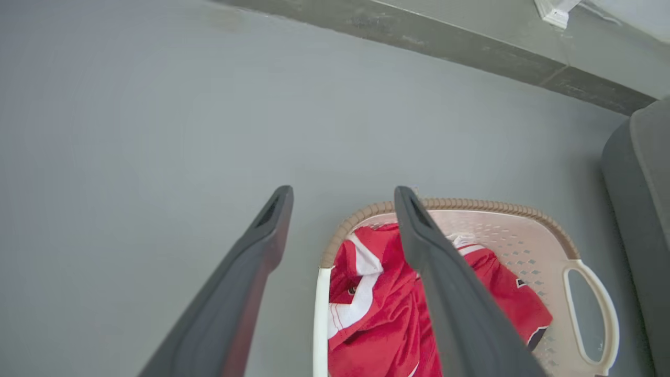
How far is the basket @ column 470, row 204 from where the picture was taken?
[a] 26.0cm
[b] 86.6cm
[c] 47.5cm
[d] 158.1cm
[a]
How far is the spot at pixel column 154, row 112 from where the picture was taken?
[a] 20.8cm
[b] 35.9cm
[b]
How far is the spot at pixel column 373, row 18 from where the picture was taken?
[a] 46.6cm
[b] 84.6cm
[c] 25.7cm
[a]
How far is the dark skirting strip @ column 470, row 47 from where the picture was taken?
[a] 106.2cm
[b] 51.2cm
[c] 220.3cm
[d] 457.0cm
[b]
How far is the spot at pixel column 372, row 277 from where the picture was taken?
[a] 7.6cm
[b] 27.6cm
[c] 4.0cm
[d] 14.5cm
[b]
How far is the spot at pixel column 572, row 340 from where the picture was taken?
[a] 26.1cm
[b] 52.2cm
[a]
